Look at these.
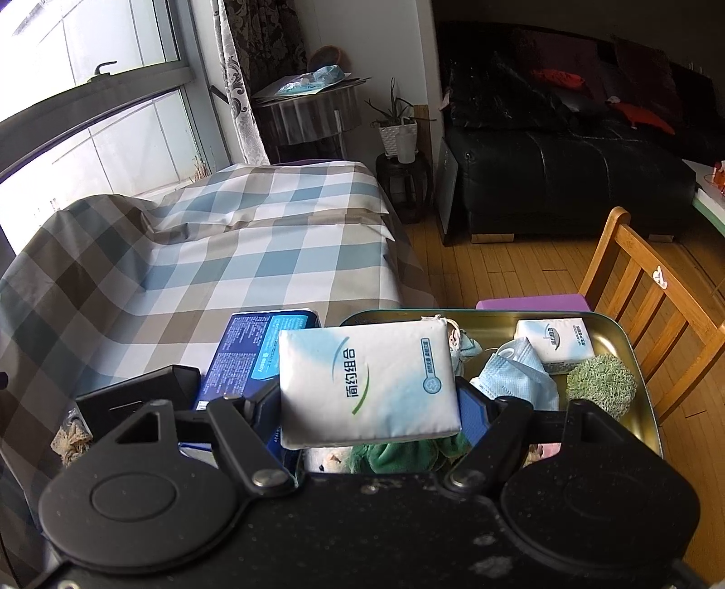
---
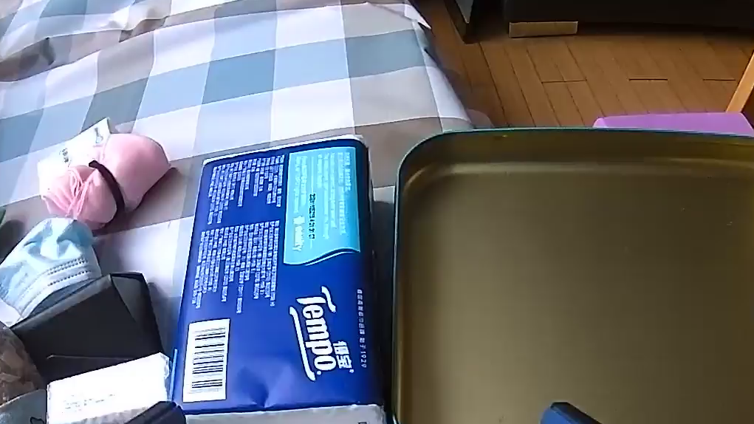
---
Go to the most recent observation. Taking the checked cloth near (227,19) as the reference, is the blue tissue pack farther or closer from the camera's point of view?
closer

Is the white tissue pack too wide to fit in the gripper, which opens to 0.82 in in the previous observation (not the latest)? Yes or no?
yes

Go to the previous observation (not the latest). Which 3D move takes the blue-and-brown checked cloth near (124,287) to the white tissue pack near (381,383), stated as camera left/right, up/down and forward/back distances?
16.7 in right, 1.9 in down, 13.8 in back

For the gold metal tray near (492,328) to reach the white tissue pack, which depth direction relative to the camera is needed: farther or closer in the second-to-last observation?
closer

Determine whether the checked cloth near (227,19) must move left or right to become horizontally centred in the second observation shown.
right

